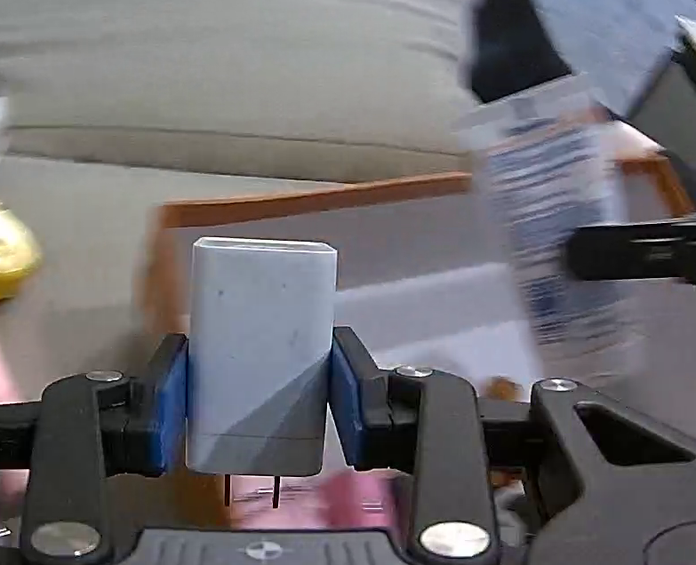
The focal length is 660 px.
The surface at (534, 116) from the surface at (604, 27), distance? 158.4cm
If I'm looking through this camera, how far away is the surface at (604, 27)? 158.4cm
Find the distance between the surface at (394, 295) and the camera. 35.9cm
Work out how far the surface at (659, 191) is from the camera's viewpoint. 35.4cm
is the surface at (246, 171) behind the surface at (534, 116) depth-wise yep
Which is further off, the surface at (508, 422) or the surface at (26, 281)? the surface at (26, 281)
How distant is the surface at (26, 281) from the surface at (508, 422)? 29.7cm
